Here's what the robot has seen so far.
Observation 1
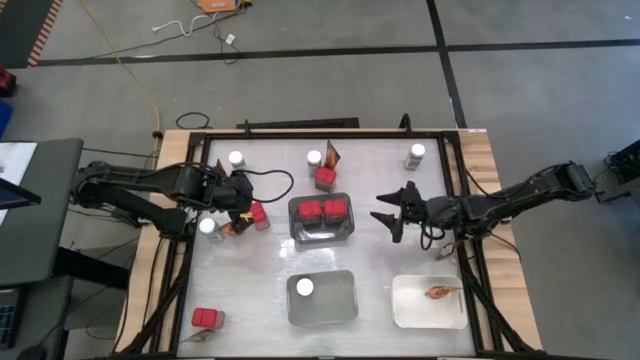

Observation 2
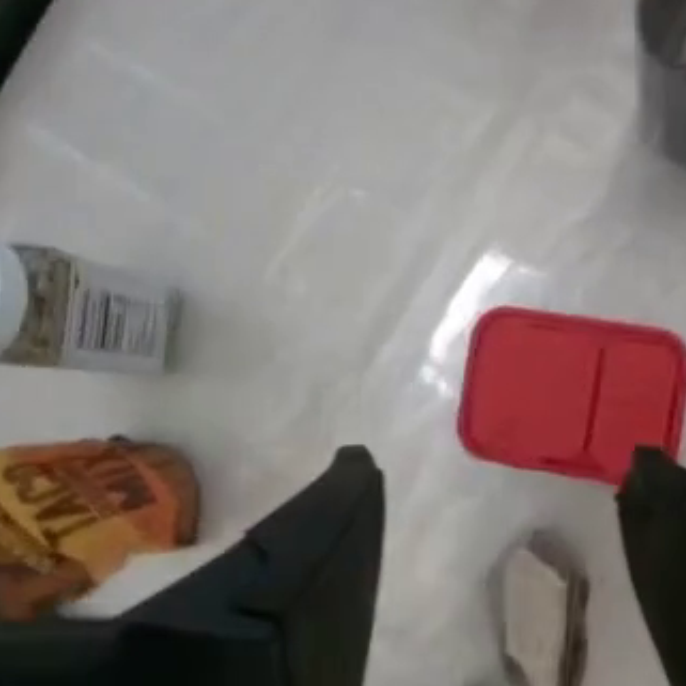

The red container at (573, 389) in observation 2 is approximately 63 millimeters in width.
